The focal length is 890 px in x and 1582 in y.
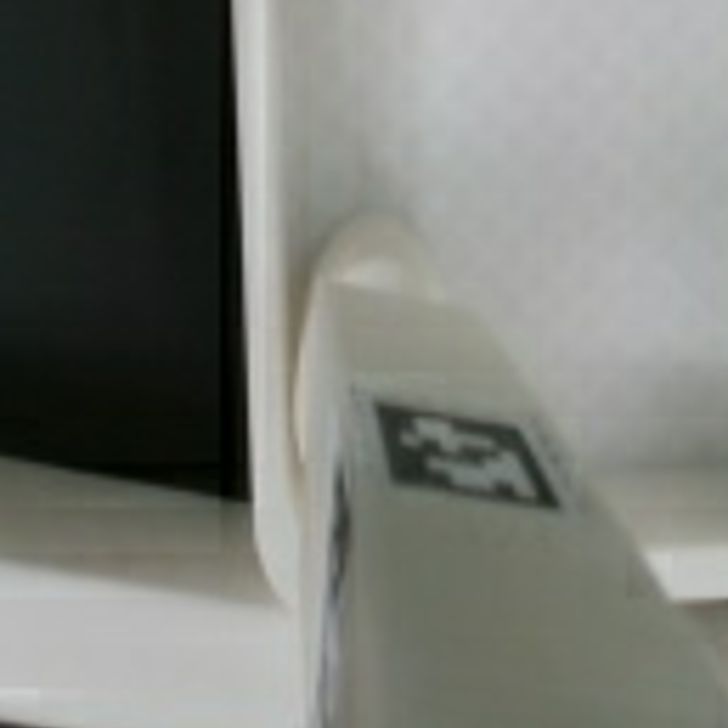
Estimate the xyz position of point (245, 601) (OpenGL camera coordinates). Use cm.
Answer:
(-2.4, -2.8, -18.3)

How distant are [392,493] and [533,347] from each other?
0.126 metres

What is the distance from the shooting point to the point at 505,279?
0.201 meters

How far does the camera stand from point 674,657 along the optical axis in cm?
7.8

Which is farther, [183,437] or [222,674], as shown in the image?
[183,437]

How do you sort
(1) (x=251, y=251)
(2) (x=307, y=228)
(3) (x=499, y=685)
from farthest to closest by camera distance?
1. (2) (x=307, y=228)
2. (1) (x=251, y=251)
3. (3) (x=499, y=685)

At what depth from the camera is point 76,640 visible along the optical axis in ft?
0.591

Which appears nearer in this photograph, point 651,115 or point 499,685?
point 499,685

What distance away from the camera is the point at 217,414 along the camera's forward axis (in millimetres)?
207

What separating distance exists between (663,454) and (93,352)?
13.2 cm

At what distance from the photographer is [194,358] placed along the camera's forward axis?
204 mm

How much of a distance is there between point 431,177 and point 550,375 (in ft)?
0.125

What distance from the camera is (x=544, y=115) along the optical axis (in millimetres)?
195

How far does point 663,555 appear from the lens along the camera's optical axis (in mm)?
186

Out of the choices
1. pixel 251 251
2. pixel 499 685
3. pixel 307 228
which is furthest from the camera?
pixel 307 228

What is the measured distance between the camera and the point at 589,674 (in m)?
0.072

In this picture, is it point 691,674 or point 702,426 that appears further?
point 702,426

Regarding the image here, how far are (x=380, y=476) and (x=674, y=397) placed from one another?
0.138m

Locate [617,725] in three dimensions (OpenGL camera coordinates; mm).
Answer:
(20, -16, -68)

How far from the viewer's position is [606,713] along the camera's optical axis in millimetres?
69

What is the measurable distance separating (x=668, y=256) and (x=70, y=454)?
139mm

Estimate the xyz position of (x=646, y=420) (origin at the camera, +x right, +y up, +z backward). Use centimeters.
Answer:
(6.5, -0.7, -20.7)
